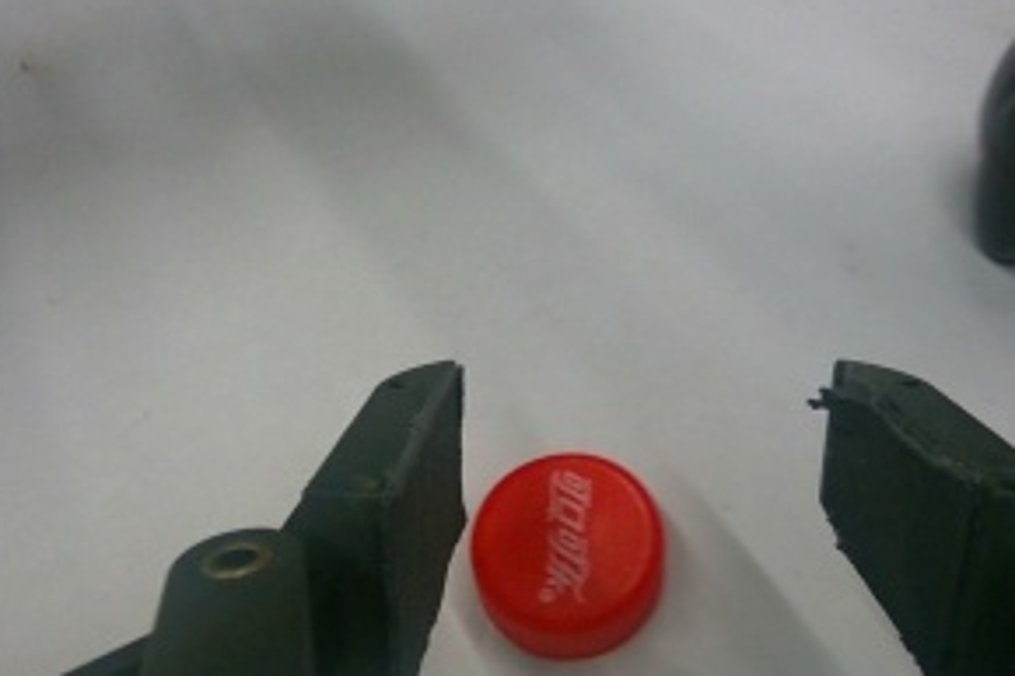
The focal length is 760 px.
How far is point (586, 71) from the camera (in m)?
0.206
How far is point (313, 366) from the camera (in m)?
0.151
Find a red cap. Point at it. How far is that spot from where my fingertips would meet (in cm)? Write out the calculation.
Where the fingertips would meet: pixel (636, 418), depth ≈ 11.2 cm
Red cap: pixel (568, 551), depth ≈ 11.5 cm
Ahead = object depth - fingertip depth = 11.5 - 11.2 = 0.3 cm
Right of the fingertips ≈ -1.0 cm
Down from the fingertips ≈ 2.0 cm
Total distance = √(ahead² + right² + down²) = √(0.3² + (-1.0)² + 2.0²) = 2.3 cm
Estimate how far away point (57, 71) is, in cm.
22.1
